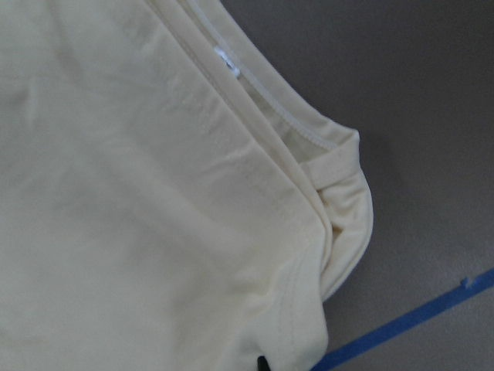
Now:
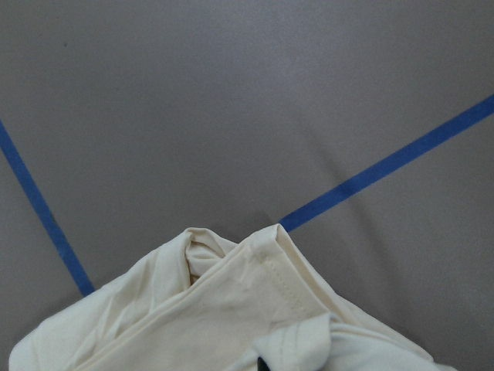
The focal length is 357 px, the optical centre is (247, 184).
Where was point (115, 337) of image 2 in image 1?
out of view
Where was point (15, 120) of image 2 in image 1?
out of view
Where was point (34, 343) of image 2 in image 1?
out of view
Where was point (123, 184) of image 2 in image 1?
out of view
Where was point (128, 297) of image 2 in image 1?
out of view
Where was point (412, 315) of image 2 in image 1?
out of view
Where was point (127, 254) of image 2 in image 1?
out of view
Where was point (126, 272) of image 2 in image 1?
out of view
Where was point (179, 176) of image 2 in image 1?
out of view
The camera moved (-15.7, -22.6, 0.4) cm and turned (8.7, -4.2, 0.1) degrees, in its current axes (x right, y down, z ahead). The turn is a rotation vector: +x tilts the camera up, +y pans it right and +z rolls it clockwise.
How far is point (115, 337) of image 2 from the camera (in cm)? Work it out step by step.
Same point in image 1: out of view, so can't triangulate
Depth by eye ≈ 23.1 cm
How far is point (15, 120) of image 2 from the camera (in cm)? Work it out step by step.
Same point in image 1: out of view, so can't triangulate
Depth by eye ≈ 25.4 cm
